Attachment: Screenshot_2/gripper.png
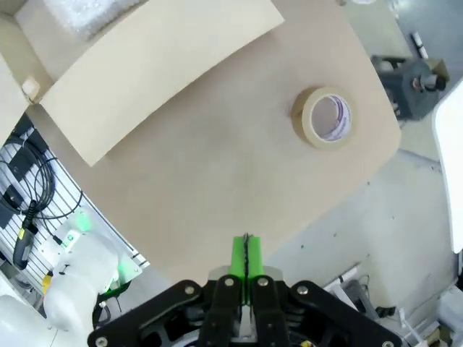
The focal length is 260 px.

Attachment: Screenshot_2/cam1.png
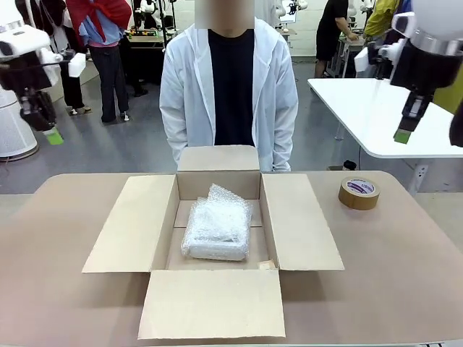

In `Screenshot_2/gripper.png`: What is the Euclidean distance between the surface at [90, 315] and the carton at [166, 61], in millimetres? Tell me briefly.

I'd say 484 millimetres.

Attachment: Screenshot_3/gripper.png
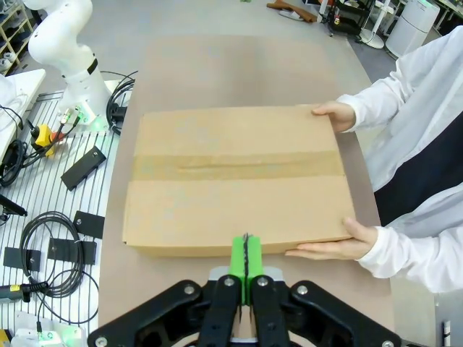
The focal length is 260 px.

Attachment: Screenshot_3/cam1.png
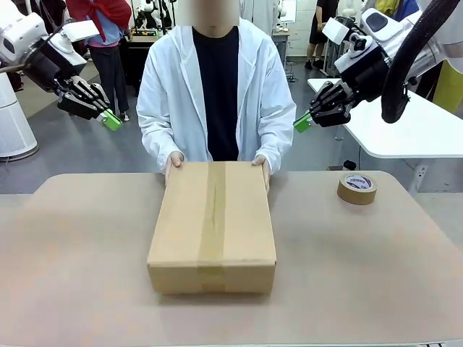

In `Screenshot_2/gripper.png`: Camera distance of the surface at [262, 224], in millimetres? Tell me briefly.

492 millimetres or so.

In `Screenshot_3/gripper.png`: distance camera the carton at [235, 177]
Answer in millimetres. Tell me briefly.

Roughly 411 millimetres from the viewpoint.

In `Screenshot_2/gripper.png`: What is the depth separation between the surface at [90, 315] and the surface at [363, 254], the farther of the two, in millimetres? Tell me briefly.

About 1294 millimetres further away.

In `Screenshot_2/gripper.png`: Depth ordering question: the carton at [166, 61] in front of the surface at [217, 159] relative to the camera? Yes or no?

Yes.

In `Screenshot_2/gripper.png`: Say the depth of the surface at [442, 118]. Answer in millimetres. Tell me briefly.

Around 496 millimetres.

